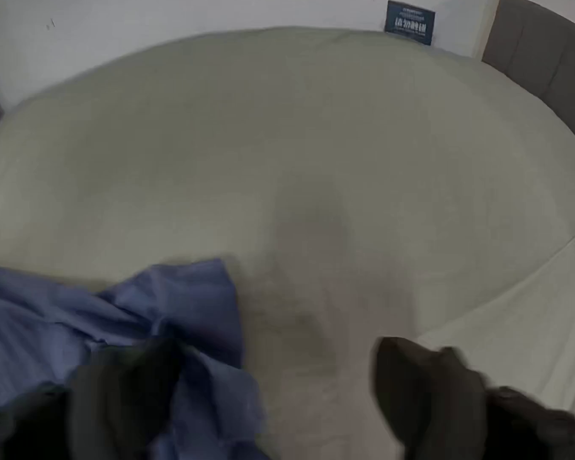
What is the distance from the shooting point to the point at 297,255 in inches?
5.00

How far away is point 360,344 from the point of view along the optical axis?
10.5cm

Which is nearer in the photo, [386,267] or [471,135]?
[386,267]

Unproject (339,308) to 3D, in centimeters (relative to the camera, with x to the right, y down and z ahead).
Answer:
(2.6, 3.9, 11.4)

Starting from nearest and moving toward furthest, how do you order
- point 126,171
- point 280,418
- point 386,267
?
point 280,418
point 386,267
point 126,171

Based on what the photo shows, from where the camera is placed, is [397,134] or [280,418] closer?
[280,418]

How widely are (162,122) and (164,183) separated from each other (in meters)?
0.08

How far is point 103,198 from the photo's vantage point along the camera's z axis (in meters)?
0.14

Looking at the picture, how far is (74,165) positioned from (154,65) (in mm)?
233

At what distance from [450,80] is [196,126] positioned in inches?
16.95

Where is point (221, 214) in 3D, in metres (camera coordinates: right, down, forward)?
(-0.038, -0.009, 0.137)

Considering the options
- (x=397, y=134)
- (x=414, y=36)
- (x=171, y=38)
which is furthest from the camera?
(x=414, y=36)

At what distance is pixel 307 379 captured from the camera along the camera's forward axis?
0.313 ft

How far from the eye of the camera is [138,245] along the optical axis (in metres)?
0.12

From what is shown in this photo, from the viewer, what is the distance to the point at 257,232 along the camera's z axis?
0.13 metres

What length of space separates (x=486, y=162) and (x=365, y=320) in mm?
216

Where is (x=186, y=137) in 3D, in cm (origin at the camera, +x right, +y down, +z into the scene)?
(-8.0, -7.4, 17.3)

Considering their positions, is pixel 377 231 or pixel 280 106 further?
pixel 280 106

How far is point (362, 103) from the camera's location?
0.715 feet

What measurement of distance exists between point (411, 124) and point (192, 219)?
21.7cm

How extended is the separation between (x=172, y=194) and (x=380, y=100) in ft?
0.74

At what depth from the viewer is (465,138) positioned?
0.21 metres

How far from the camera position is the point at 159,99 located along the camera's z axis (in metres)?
0.21
